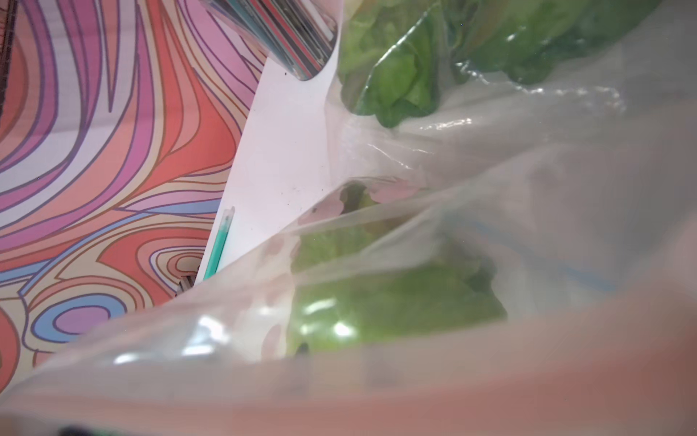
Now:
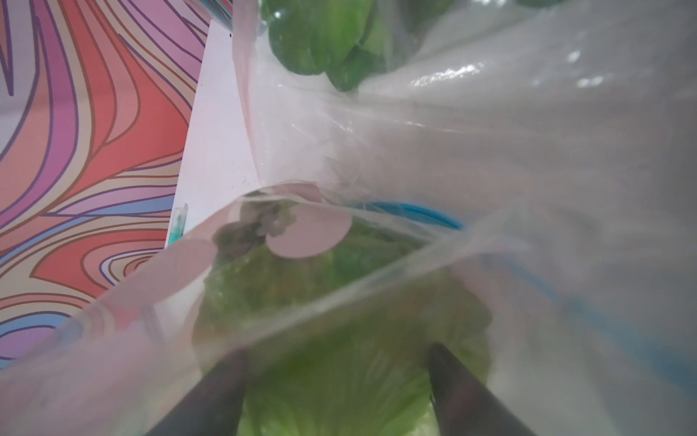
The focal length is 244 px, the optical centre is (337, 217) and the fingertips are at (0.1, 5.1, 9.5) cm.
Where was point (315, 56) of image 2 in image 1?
[369, 102]
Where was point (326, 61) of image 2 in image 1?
[376, 106]
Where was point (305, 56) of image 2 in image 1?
[363, 103]
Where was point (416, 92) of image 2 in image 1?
[441, 132]
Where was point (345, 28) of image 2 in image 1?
[391, 86]
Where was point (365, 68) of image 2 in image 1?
[405, 113]
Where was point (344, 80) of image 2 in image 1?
[389, 120]
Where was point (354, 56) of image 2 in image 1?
[398, 104]
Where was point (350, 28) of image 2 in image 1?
[395, 86]
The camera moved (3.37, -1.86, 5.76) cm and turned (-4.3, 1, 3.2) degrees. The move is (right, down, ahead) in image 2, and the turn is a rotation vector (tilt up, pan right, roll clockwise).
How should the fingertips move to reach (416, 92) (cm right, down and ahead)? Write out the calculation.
Match in image 1: (441, 132)
Lens distortion: small
Corrected for the turn = (441, 132) rotated by (4.3, -1, -3.2) degrees = (434, 106)
Shift in x = 434 − 416 = 18 px
Pixels from centre = 434 − 337 = 97 px
Depth = (focal length × move right − pixels from centre × move ahead) / shift = (244 × 3.37 − 97 × 5.76) / 18 = (822.28 − 558.72) / 18 = 263.56 / 18 = 14.6 cm
Right of the camera ≈ 4.8 cm
Down from the camera ≈ -7.0 cm
From the fingertips = (right, down, depth) − fingertips = (4.8, -7.0, 14.6) − (0.1, 5.1, 9.5) = (4.7, -12.1, 5.1) cm
Would closing now pinch that exact spot? no
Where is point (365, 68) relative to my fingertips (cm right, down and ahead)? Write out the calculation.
Match in image 1: (405, 113)
Lens distortion: small
Corrected for the turn = (405, 113) rotated by (4.3, -1, -3.2) degrees = (396, 87)
Shift in x = 396 − 365 = 31 px
Pixels from centre = 396 − 337 = 59 px
Depth = (focal length × move right − pixels from centre × move ahead) / shift = (244 × 3.37 − 59 × 5.76) / 31 = (822.28 − 339.84) / 31 = 482.44 / 31 = 15.6 cm
Right of the camera ≈ 1.8 cm
Down from the camera ≈ -8.9 cm
From the fingertips = (right, down, depth) − fingertips = (1.8, -8.9, 15.6) − (0.1, 5.1, 9.5) = (1.7, -14.0, 6.1) cm
Would closing now pinch that exact spot? no
